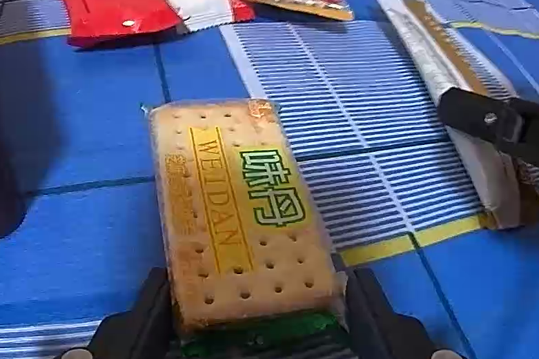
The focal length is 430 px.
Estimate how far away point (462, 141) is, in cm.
18.1
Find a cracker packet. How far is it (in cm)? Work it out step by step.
Location: (239, 215)
Edge pixels: (160, 220), (311, 197)
Span in pixels = √((311 − 160)² + (220 − 197)²) = 153 px
Actual span ≈ 4.7 cm
Distance from the camera = focal length × actual span / span in pixels = 430 × 4.7 / 153 = 13.2 cm
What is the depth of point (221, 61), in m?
0.210
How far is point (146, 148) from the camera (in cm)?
16.4
